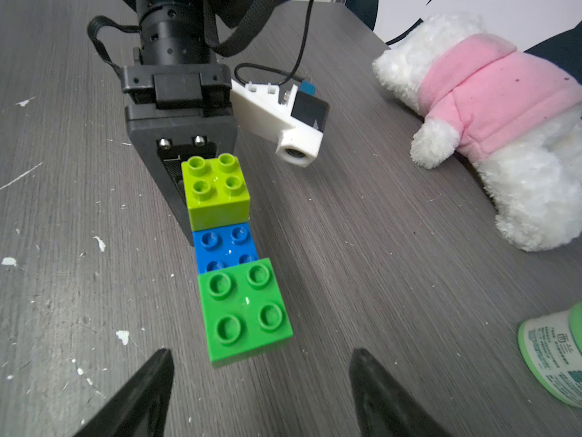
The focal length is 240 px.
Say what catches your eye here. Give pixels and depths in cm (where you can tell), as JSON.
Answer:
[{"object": "dark green brick", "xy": [244, 310], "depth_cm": 9.3}, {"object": "wide blue brick", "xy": [226, 245], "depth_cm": 12.6}, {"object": "round green tub", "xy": [581, 360]}]

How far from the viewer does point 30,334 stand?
147 mm

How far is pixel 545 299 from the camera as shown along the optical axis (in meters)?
0.260

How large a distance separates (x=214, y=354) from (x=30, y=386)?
15.3cm

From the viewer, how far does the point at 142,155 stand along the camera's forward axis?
14.4 centimetres

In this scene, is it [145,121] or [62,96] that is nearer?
[145,121]

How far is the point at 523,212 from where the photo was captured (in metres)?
0.276

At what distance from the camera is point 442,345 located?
0.691ft

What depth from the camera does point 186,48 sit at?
0.561 ft

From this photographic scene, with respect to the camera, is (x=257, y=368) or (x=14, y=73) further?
(x=14, y=73)

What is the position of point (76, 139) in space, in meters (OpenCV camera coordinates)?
(-0.226, -0.078, 0.238)

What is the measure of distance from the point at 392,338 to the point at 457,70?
29.3 centimetres

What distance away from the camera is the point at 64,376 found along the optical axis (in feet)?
0.463

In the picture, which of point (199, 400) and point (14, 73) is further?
point (14, 73)

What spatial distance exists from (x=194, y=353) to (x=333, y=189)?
199 mm

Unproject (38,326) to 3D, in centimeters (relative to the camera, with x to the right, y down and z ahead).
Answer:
(-17.2, 6.9, 15.0)

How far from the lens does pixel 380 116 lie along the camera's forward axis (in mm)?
380

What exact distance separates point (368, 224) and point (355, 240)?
0.090 ft
